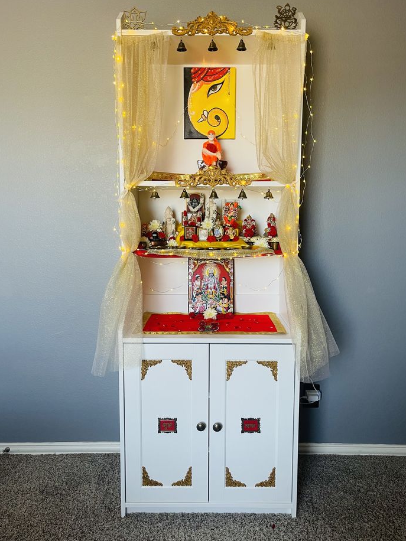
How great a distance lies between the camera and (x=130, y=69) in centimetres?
202

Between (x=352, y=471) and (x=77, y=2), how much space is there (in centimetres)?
307

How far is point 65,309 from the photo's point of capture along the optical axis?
101 inches

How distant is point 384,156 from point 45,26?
2.04 metres

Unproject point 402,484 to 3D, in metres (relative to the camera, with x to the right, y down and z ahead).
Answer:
(1.10, 1.18, 2.35)

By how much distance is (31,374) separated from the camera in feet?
8.57

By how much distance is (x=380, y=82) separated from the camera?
2.38 metres

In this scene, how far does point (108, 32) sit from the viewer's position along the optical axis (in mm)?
2352

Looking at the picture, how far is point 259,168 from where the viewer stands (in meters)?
2.06

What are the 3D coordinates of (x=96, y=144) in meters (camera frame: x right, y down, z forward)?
(-0.61, -0.72, 2.44)

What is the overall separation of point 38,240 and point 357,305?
6.35 feet

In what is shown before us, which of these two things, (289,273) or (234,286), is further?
(234,286)

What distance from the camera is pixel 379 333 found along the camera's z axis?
2.56 m

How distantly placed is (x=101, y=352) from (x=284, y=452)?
1.01 m

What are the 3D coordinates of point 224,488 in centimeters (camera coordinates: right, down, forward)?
(11, 106, 210)

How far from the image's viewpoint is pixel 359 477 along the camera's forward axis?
241cm

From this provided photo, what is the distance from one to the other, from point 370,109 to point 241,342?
1518 mm

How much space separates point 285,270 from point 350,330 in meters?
0.77

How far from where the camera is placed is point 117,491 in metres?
2.29

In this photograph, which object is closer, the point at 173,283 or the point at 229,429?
the point at 229,429

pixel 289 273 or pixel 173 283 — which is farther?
pixel 173 283
